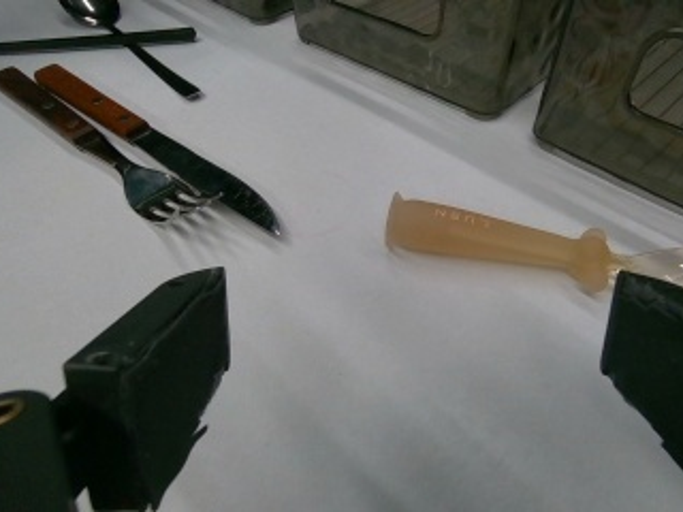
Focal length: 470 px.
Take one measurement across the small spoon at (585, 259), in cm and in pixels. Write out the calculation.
True size ≈ 2.0 cm
Edges: (582, 283), (589, 231)
Size in the image = √((589 − 582)² + (283 − 231)²) = 52 px
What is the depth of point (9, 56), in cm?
30.0
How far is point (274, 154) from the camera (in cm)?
21.9
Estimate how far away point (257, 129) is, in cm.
23.4
